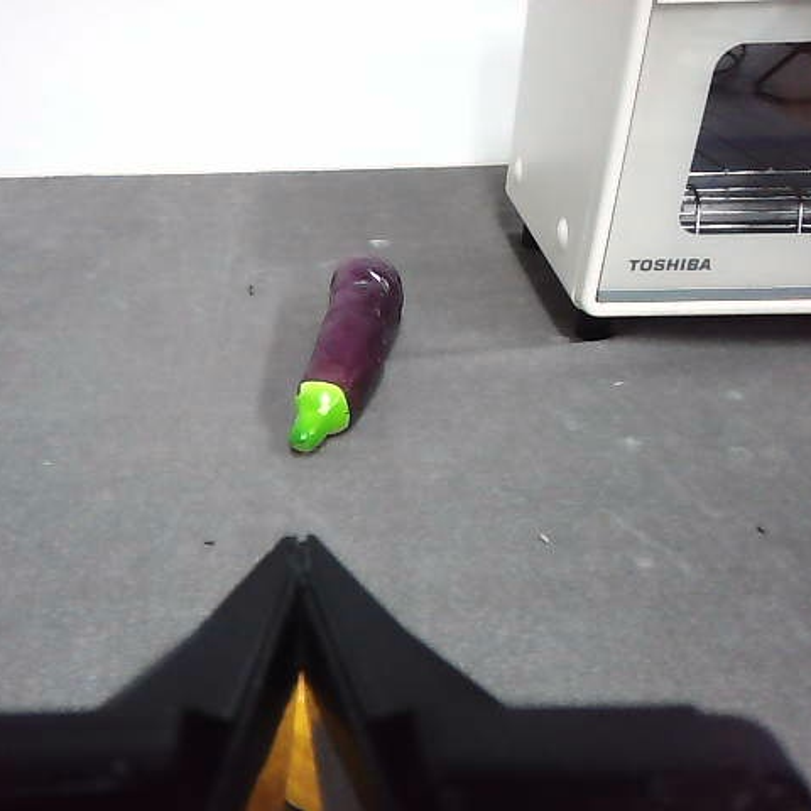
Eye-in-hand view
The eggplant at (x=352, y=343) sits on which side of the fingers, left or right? right
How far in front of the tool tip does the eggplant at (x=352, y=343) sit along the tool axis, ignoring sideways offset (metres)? 0.268
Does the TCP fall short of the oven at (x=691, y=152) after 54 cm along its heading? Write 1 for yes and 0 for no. 0
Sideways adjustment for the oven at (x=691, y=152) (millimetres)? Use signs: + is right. +185
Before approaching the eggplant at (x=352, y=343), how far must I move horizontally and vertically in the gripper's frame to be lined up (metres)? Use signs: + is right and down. [+0.026, +0.035]
